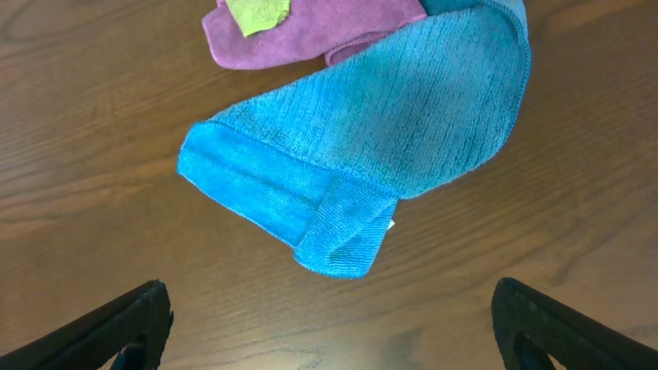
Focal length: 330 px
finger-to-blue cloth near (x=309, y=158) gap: 18.6 cm
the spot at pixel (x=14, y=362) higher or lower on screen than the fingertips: lower
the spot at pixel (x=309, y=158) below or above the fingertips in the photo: above
